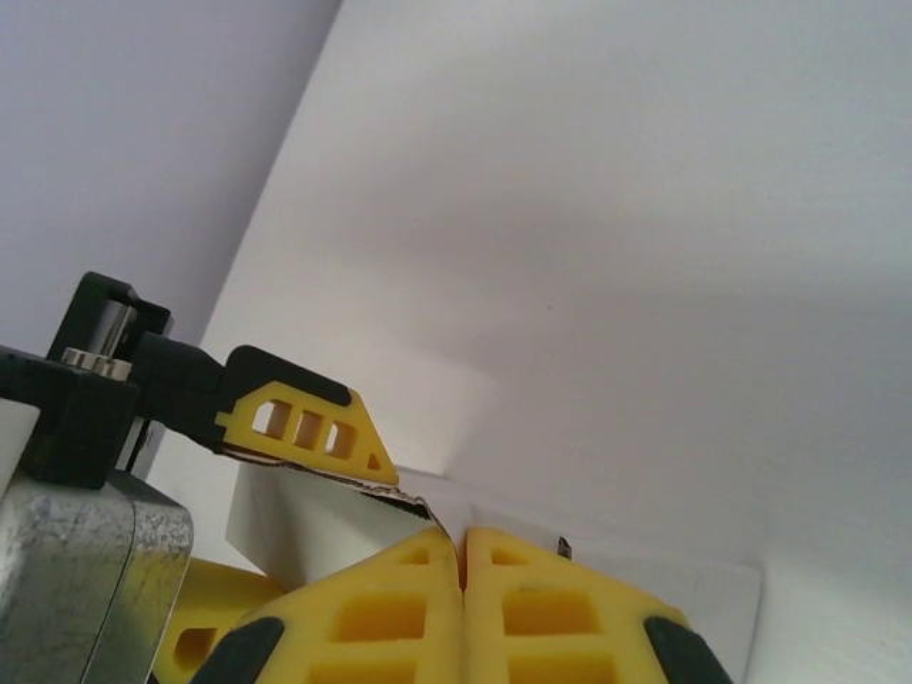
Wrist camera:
Left or right: where is the paper box at (292, 525) relative to the jaws?
left

How much more forward travel do the fingers need to be level with the paper box at (292, 525), in inches?
~2.2 inches

